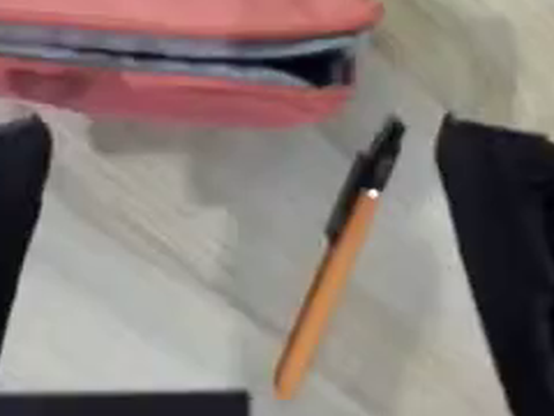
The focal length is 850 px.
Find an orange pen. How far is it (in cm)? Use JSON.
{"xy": [352, 220], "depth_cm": 38.7}
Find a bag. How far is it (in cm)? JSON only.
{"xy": [91, 10], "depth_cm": 27.8}
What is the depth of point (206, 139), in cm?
38.5
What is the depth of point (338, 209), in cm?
39.4
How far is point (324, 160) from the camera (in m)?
0.390
